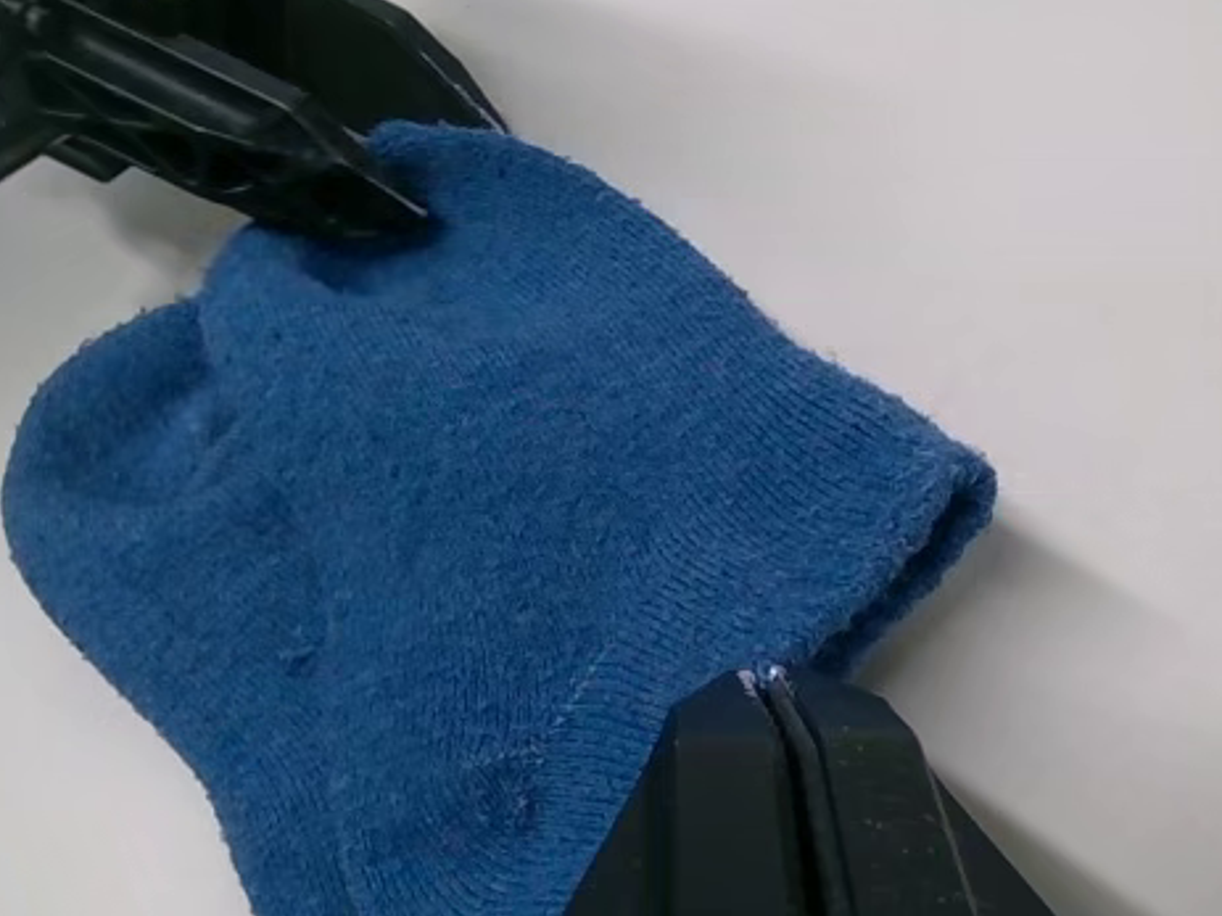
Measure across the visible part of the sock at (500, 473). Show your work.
Actual size ≈ 10.8 cm
Endpoints: (235, 859), (670, 229)
Size in pixels = sqrt((670 - 235)^2 + (859 - 229)^2) = 766 px
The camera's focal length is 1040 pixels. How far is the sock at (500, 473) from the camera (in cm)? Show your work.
Distance from the camera = focal length * actual size / size in pixels = 1040 * 10.8 / 766 = 14.7 cm
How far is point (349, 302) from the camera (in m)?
0.172
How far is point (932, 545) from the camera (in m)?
0.121
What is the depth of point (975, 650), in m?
0.128
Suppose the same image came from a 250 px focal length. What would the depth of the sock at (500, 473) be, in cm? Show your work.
Distance from the camera = focal length * actual size / size in pixels = 250 * 10.8 / 766 = 3.5 cm
